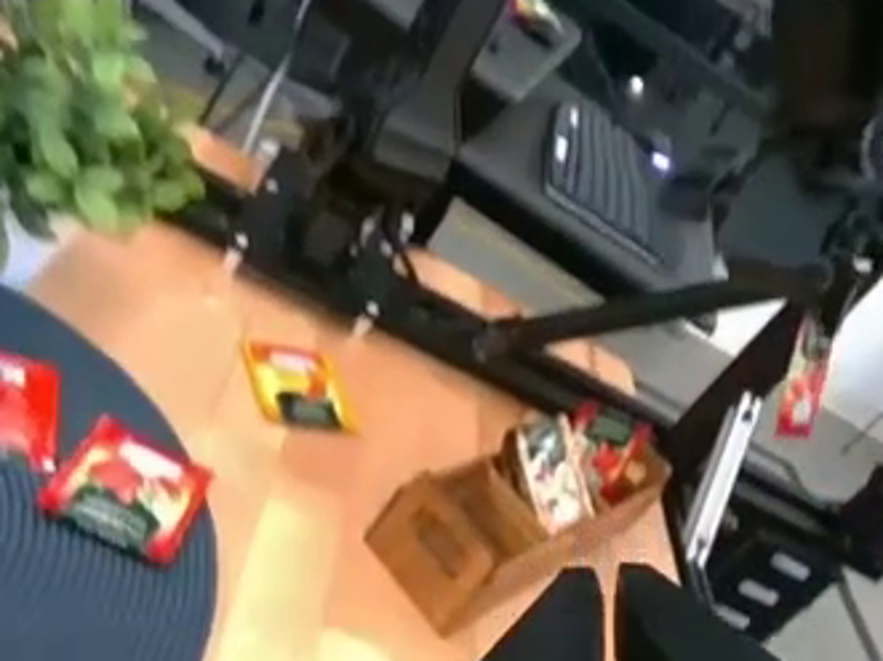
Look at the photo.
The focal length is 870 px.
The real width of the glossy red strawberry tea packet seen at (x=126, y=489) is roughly 2.6 inches.
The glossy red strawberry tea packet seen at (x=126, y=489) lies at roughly 17.3 inches from the camera.
